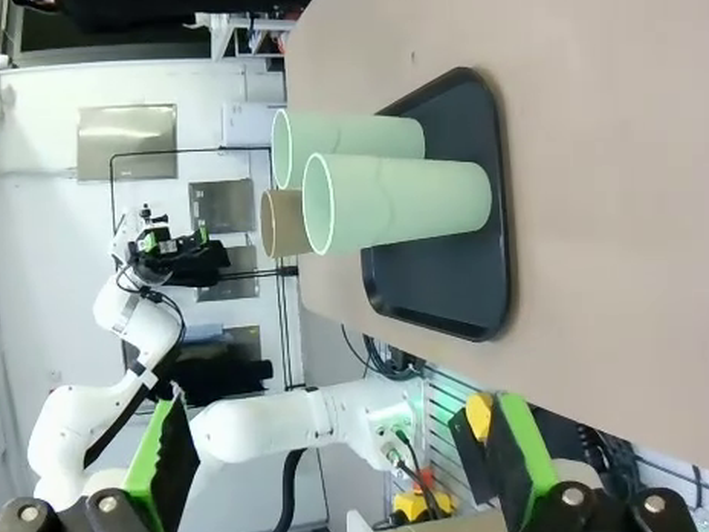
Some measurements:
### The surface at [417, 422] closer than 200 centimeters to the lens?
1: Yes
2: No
1

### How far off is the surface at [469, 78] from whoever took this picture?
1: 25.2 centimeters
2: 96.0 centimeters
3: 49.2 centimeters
3

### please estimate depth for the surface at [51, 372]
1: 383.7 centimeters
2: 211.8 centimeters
1

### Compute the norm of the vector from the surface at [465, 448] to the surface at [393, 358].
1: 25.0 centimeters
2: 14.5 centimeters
1

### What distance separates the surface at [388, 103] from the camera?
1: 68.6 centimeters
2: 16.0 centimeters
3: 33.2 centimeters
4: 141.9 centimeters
1

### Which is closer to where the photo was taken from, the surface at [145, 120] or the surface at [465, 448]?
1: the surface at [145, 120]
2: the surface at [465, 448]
2

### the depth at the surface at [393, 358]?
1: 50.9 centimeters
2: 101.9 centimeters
2

